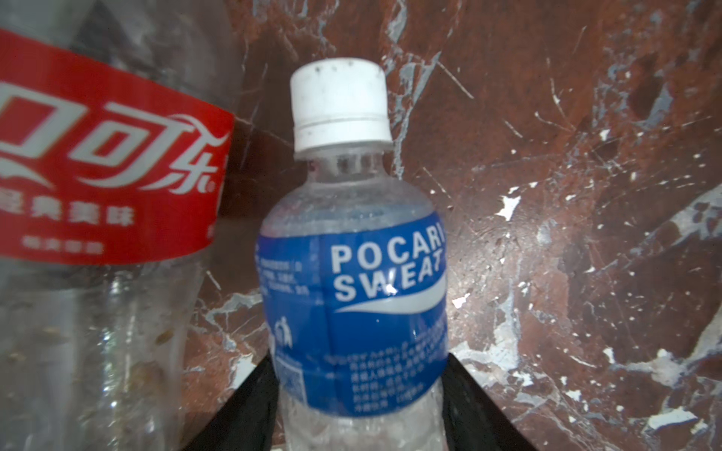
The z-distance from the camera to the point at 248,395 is 0.072 m.
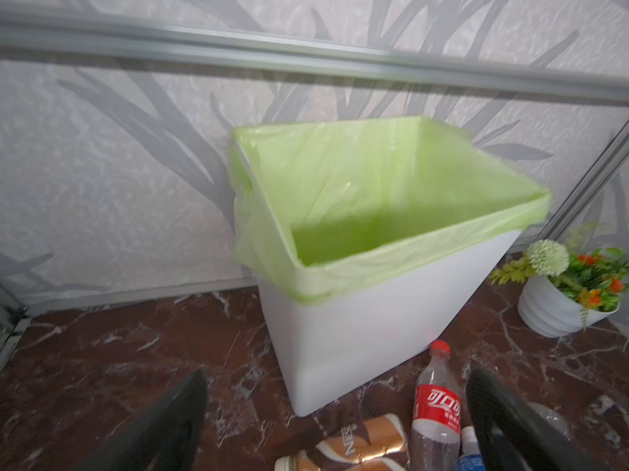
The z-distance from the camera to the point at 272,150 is 0.315 m.
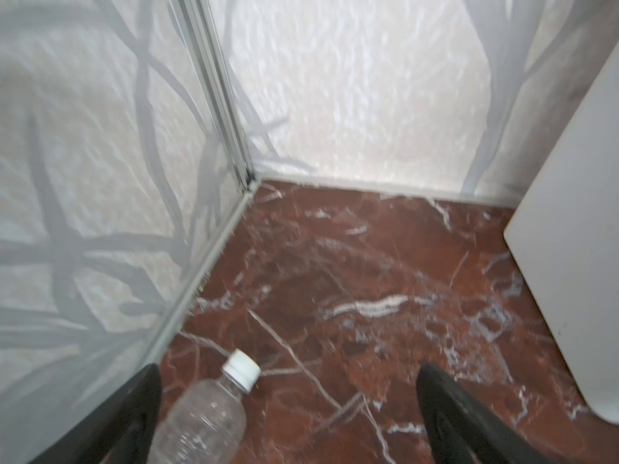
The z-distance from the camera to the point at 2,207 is 0.195 m.
